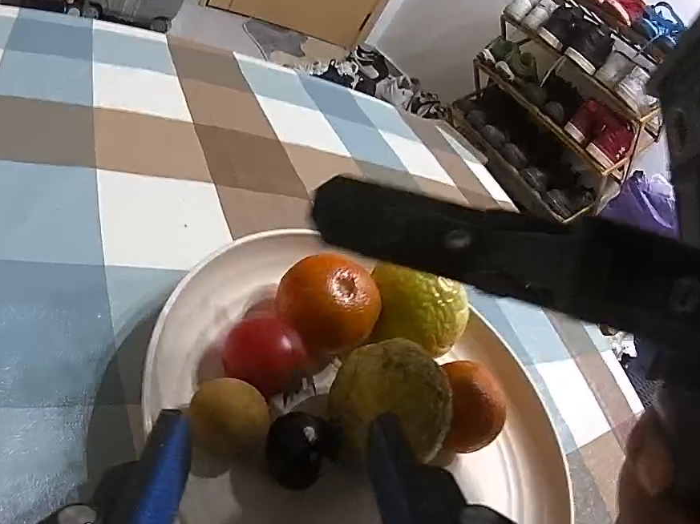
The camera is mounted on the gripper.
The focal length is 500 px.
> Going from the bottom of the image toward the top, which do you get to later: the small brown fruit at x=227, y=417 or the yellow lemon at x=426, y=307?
the yellow lemon
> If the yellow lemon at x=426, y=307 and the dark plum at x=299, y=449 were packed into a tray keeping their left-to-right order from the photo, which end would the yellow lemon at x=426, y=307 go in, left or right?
right
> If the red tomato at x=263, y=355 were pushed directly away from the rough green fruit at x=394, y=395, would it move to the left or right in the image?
left
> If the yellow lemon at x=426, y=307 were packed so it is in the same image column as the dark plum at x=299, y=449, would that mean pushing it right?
no
